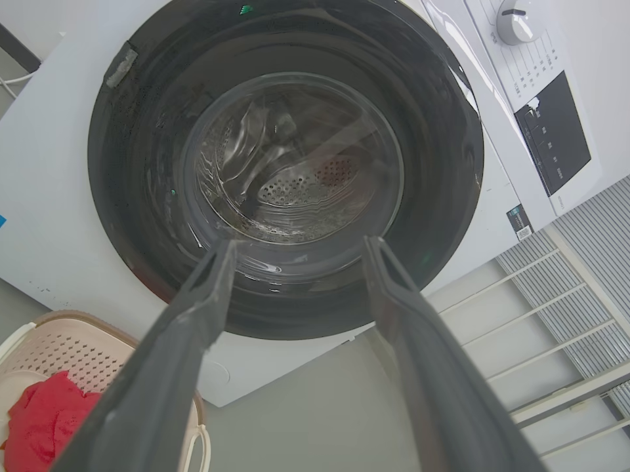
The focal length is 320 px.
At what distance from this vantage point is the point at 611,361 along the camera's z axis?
7.444 ft

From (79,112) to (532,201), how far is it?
63.5cm

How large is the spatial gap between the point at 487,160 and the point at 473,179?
61 mm

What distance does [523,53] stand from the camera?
1.269 ft

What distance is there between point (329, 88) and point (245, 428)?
0.775 m

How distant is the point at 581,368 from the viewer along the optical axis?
2.261m

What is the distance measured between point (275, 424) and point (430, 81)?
882 mm

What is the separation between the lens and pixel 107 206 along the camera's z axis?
400mm

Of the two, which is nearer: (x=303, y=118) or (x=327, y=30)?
(x=327, y=30)

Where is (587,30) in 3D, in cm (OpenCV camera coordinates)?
(34.9, -26.4, 39.5)

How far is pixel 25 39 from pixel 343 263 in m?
1.025

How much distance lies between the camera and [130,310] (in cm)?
53.4

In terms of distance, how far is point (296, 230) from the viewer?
1.765 feet

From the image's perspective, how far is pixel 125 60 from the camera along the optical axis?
1.032 feet

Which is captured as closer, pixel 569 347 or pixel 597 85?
pixel 597 85

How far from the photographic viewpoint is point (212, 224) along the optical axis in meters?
0.497

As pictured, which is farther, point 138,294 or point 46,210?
point 138,294

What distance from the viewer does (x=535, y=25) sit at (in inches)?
14.08

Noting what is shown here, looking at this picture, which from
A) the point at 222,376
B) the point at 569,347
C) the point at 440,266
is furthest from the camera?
the point at 569,347

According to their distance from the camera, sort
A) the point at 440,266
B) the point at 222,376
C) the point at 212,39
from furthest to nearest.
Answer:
the point at 222,376 → the point at 440,266 → the point at 212,39

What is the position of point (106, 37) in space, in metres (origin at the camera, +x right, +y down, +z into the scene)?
(-0.226, -0.216, 0.327)

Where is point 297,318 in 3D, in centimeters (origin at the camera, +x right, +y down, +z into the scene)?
(-2.9, 13.4, 52.4)

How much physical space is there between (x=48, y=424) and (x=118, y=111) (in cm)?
41.2
